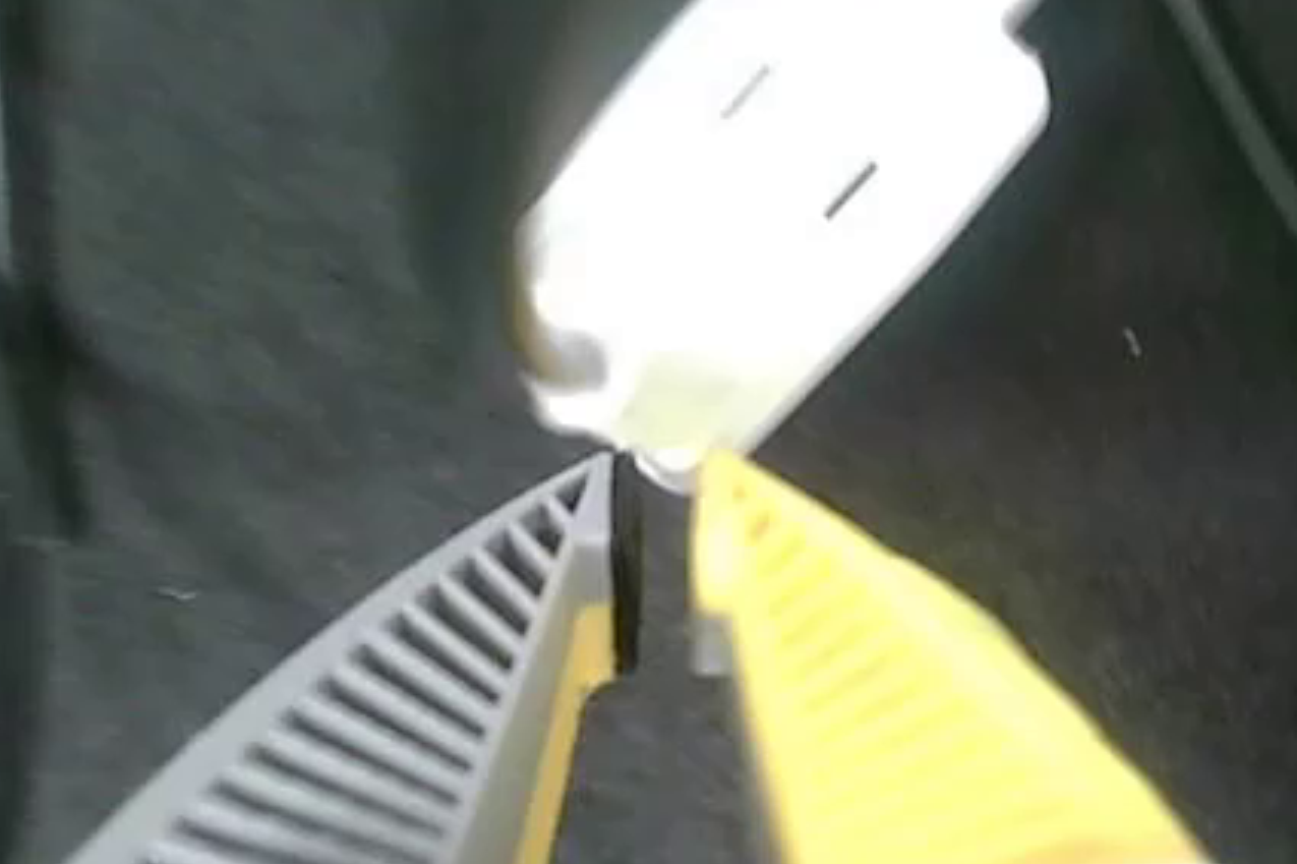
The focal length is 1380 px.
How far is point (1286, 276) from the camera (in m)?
0.13
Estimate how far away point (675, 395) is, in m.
0.12
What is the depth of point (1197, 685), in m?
0.14
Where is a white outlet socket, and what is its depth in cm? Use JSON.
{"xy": [794, 184], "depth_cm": 11.8}
